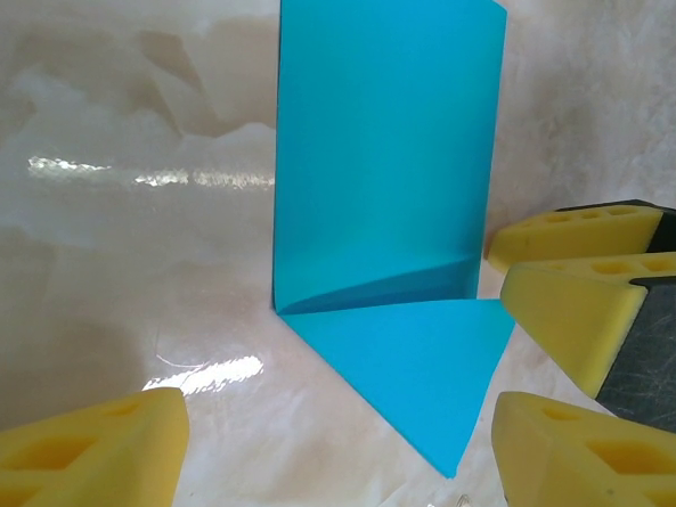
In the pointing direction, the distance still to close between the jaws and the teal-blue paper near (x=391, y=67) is 7.2 cm.
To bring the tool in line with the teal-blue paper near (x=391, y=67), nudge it right.
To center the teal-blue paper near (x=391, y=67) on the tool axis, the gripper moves 1.5 cm to the right and 6.2 cm up.
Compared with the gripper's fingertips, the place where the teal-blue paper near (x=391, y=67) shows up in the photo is higher.
